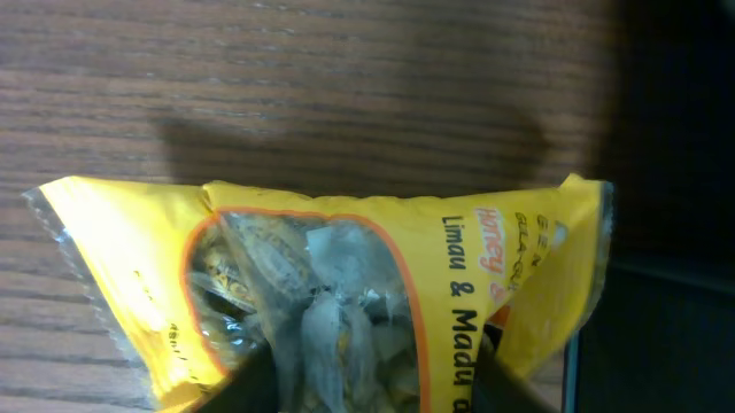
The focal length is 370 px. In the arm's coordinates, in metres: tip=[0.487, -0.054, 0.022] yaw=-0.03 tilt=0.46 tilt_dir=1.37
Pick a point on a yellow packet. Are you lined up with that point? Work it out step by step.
Yellow packet: pixel (461, 248)
Where the gripper would land: (367, 338)
Offset right in the picture: about 0.017 m
Offset up in the picture: about 0.026 m
Picture right, in the arm's axes = (cos(yaw), sin(yaw)) = (cos(-0.03), sin(-0.03)) = (1.000, -0.030)
Picture up, in the arm's axes = (-sin(yaw), cos(yaw)) = (0.030, 1.000)
Move = offset right * picture right + offset up * picture up = 0.017 * (1.000, -0.030) + 0.026 * (0.030, 1.000) = (0.018, 0.025) m
Goal = tip + move = (0.487, -0.054) + (0.018, 0.025) = (0.505, -0.029) m
Length of the move = sqrt(0.018^2 + 0.025^2) = 0.031 m
Lined up (within 0.02 m)? 0.031 >= 0.02, so no
